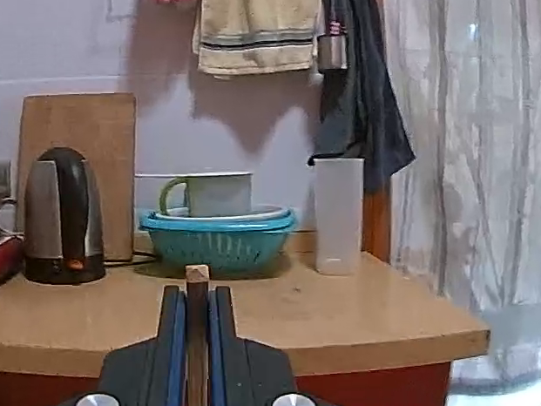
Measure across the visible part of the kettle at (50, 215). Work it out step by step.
True size ≈ 13.9 cm
Endpoints: (23, 215), (101, 215)
Size in the image = 101 - 23 = 78 px
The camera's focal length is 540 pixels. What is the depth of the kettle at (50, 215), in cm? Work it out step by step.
Depth = focal length · true size / size in the image = 540 · 13.9 / 78 = 96.2 cm
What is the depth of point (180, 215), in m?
1.005
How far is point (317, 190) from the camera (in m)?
0.949
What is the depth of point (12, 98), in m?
1.161
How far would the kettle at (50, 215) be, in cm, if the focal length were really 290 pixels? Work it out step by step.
Depth = focal length · true size / size in the image = 290 · 13.9 / 78 = 51.7 cm
